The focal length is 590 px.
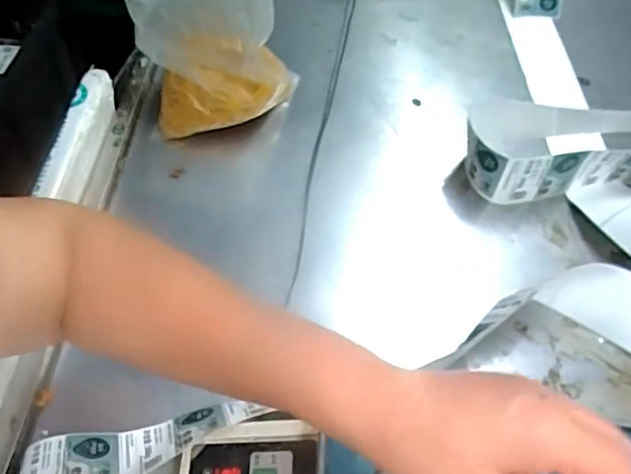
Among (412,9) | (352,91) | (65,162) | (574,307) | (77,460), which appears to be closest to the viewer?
(77,460)

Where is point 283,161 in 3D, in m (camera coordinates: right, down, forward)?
(-0.038, -0.085, 0.652)

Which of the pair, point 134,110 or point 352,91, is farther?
point 352,91

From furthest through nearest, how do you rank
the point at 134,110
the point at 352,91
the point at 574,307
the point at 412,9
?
the point at 412,9, the point at 352,91, the point at 134,110, the point at 574,307

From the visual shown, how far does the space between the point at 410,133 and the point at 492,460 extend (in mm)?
474

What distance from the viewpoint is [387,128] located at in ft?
2.228

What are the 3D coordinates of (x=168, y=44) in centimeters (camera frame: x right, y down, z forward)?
(-15.1, -19.8, 57.4)

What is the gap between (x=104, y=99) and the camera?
0.560 meters

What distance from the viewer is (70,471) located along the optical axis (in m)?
0.401

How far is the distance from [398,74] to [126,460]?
1.713 ft

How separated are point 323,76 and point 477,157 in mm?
212

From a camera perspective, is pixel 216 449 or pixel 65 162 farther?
pixel 65 162

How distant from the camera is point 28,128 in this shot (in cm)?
69.3

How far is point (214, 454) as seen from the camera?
41.1 centimetres

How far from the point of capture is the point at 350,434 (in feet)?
0.898

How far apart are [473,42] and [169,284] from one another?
0.602 m

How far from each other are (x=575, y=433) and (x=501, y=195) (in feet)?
1.257

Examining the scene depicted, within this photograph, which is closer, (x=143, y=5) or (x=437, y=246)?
(x=143, y=5)

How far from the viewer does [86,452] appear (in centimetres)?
41.7

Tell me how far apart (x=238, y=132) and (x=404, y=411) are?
0.437m

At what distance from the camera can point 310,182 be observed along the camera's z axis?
630 millimetres

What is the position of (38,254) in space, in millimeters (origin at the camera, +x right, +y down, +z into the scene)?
(-150, 10, 302)

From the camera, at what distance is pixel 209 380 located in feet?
1.066
